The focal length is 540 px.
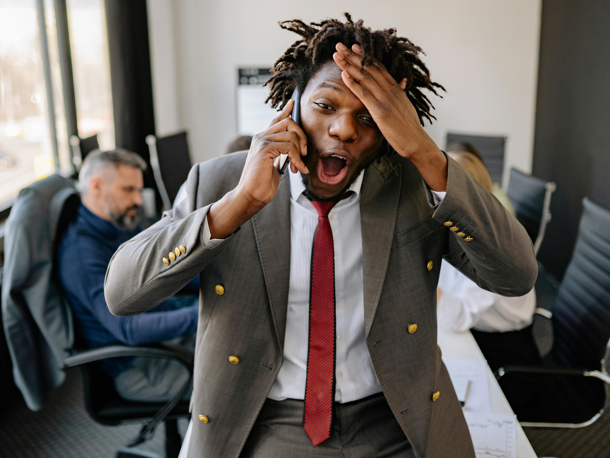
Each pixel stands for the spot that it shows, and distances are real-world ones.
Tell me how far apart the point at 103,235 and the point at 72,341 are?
1.56ft

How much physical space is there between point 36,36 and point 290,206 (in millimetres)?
3738

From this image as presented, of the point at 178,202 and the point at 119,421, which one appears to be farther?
the point at 119,421

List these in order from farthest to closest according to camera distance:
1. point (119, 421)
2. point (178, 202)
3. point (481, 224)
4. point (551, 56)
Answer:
point (551, 56)
point (119, 421)
point (178, 202)
point (481, 224)

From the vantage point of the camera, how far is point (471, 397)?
1.49 metres

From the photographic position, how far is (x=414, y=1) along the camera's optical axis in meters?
5.46

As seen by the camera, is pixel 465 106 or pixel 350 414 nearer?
pixel 350 414

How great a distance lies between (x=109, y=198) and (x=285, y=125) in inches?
61.4

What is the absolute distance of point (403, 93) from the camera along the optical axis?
103 cm

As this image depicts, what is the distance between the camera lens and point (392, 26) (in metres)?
5.06

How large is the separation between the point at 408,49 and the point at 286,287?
55 centimetres

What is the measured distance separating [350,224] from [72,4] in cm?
440

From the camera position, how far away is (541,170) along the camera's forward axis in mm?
5178

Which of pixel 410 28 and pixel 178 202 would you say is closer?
pixel 178 202

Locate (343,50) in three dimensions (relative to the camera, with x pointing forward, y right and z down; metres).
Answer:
(1.01, 0.07, -0.34)

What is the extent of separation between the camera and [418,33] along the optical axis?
5.50 meters

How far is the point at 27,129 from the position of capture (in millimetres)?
3852

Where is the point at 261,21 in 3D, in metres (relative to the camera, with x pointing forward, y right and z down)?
(5.58, -0.45, -2.15)

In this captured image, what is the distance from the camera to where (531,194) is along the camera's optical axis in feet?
9.70

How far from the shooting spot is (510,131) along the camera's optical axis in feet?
18.5

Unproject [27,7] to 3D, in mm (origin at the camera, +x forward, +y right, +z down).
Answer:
(3887, -2009, -1605)

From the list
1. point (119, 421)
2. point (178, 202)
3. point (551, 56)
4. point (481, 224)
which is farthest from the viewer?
point (551, 56)

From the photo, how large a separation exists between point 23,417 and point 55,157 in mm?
2358
